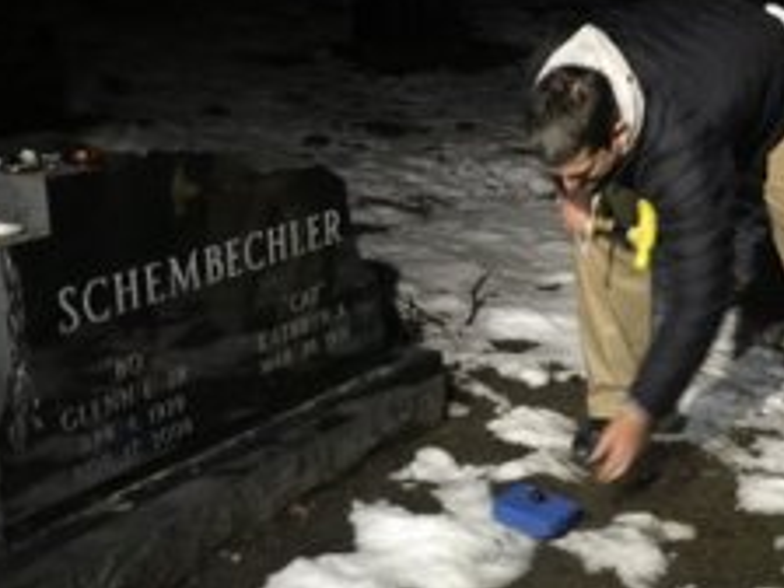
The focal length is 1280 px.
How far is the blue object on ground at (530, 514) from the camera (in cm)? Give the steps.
Endpoints: (492, 491), (577, 521)
Actual span ≈ 28.5 cm
Span in pixels = √((577 - 492)² + (521 - 491)²) = 90 px
Distance = focal length · actual span / span in pixels = 1280 · 28.5 / 90 = 405.3 cm
